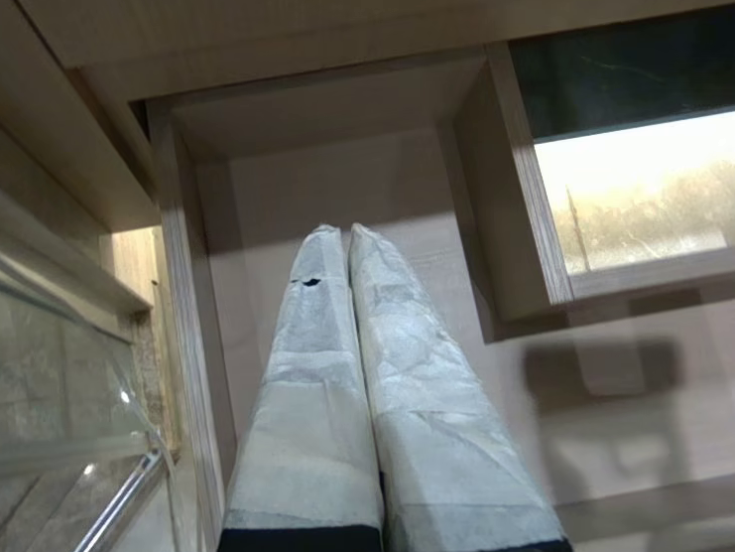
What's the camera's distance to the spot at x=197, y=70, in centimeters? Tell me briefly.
Around 40.6 cm.

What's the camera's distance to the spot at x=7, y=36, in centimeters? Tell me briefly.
Around 31.0 cm.

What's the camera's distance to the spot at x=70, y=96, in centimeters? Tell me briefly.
Around 37.4 cm.

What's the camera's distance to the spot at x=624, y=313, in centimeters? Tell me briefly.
Around 60.9 cm.

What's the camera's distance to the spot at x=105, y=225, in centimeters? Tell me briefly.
Around 59.4 cm.

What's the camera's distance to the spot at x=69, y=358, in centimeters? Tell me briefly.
Around 54.3 cm.

